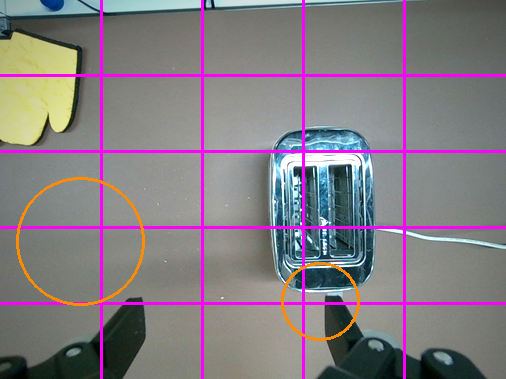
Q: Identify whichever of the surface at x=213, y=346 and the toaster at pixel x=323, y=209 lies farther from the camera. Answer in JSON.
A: {"result": "surface at x=213, y=346"}
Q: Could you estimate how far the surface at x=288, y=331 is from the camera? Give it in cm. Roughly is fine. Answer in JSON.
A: {"result_cm": 64}
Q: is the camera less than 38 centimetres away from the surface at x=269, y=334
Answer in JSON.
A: {"result": false}
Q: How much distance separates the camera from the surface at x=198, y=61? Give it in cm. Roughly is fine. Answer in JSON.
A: {"result_cm": 63}
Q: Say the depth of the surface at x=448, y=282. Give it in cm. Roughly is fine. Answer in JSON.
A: {"result_cm": 63}
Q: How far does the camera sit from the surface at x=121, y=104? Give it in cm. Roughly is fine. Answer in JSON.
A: {"result_cm": 63}
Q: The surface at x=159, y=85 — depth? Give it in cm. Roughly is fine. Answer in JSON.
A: {"result_cm": 63}
